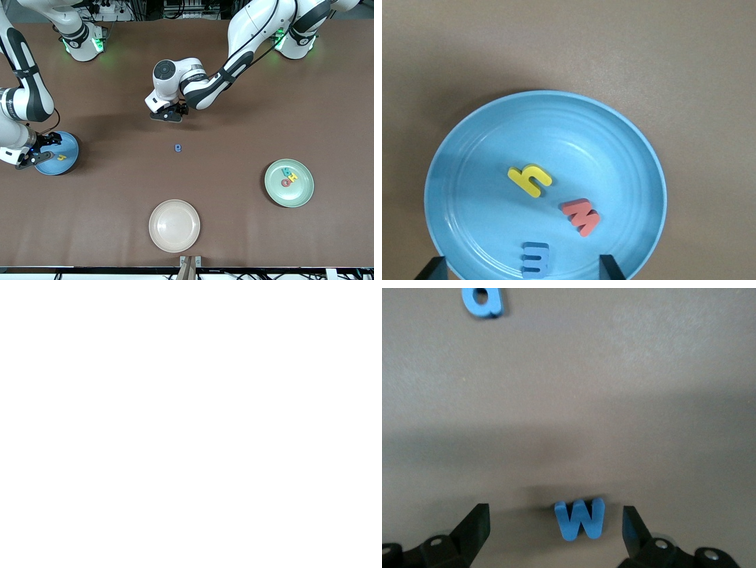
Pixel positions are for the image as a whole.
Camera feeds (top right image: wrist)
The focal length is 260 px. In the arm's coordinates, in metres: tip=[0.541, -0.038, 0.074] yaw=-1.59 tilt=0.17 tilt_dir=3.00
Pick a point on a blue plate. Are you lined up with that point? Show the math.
Blue plate: pixel (458, 203)
Going straight down, the gripper lands at: (529, 208)
Offset right in the image ~ -0.061 m
Offset up in the image ~ 0.007 m
Image right, in the arm's axes = (cos(yaw), sin(yaw)) = (cos(-1.59), sin(-1.59)) = (-0.019, -1.000)
Image up, in the arm's axes = (-sin(yaw), cos(yaw)) = (1.000, -0.019)
Move = offset right * image right + offset up * image up = -0.061 * (-0.019, -1.000) + 0.007 * (1.000, -0.019) = (0.008, 0.061) m
New position = tip + move = (0.541, -0.038) + (0.008, 0.061) = (0.549, 0.023) m
Distance to move = sqrt(0.008**2 + 0.061**2) = 0.062 m
Lined up (within 0.02 m)? 0.062 >= 0.02, so no
